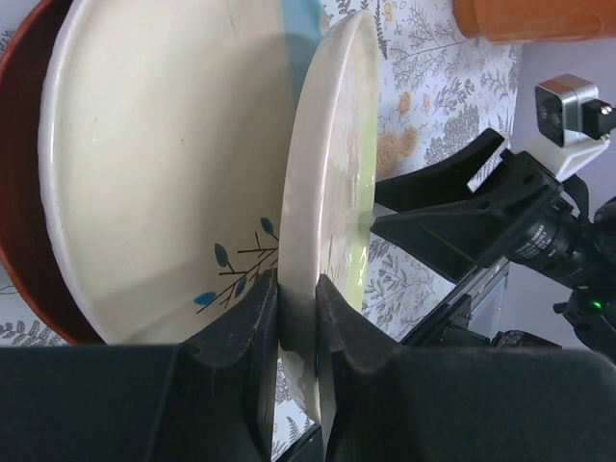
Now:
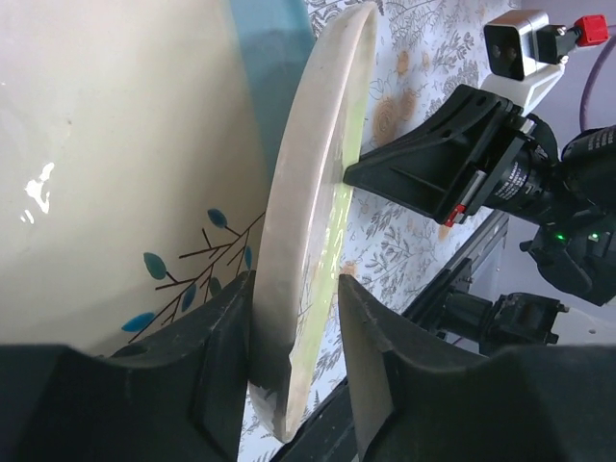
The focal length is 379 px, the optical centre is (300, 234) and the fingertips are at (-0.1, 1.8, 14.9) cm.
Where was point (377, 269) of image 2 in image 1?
[374, 296]
